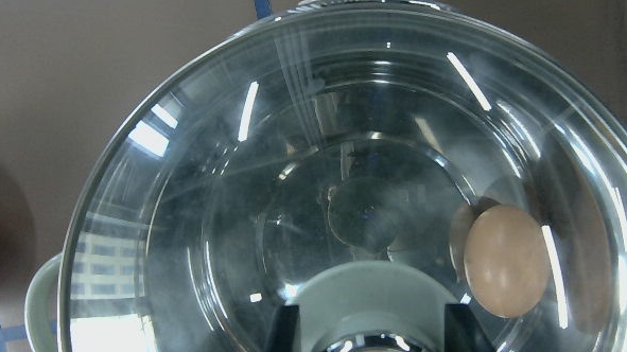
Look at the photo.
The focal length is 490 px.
Is the light-brown egg at pixel (507, 270) leftwards compared to the claw? True or false?
false
Robot, how far forward along the tool axis is the light-brown egg at pixel (507, 270) from your fingertips in cm?
8.8 cm
